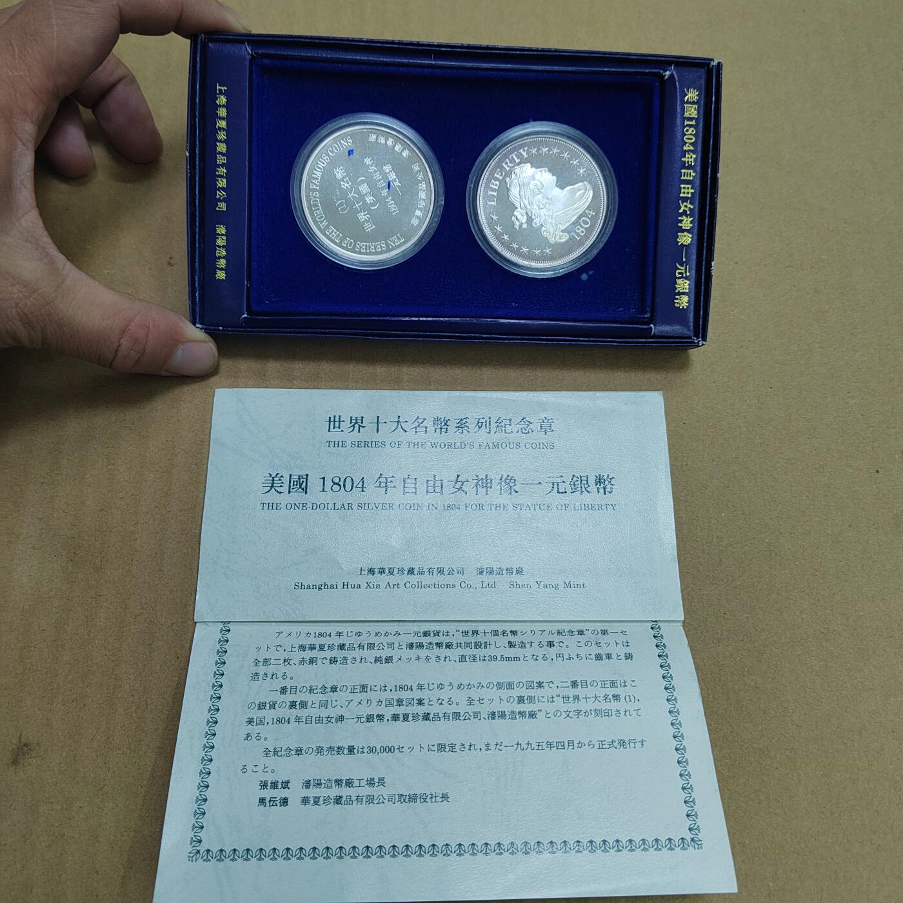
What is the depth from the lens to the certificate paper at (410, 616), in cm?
22.6
